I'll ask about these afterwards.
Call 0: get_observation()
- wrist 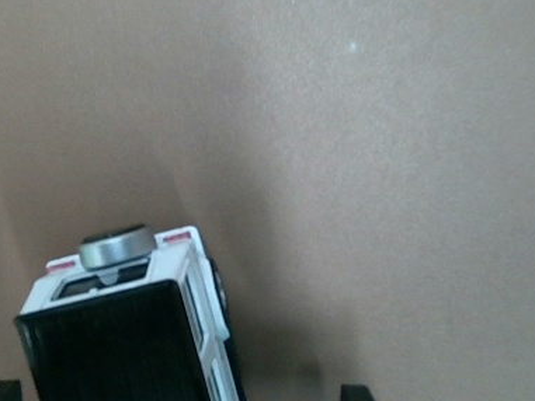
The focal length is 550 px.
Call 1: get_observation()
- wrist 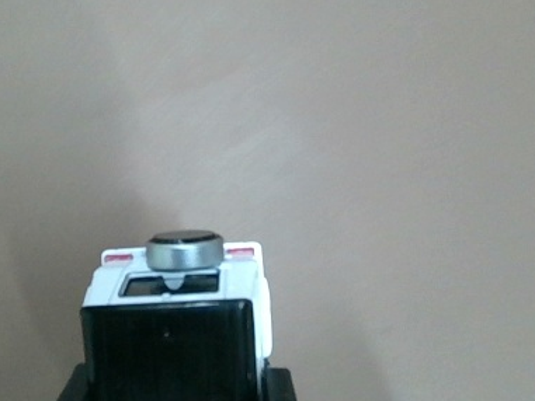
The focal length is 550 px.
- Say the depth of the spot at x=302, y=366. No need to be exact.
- Roughly 270 millimeters from the viewpoint.
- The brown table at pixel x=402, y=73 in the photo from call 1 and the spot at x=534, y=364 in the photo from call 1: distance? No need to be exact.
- Estimated: 168 millimeters.
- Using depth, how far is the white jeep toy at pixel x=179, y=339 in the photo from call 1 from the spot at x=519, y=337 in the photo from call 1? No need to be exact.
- I get 225 millimeters.
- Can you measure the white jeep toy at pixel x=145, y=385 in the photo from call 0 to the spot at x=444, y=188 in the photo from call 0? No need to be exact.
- Estimated: 116 millimeters.
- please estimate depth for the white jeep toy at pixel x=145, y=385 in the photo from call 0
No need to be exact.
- Roughly 125 millimeters.
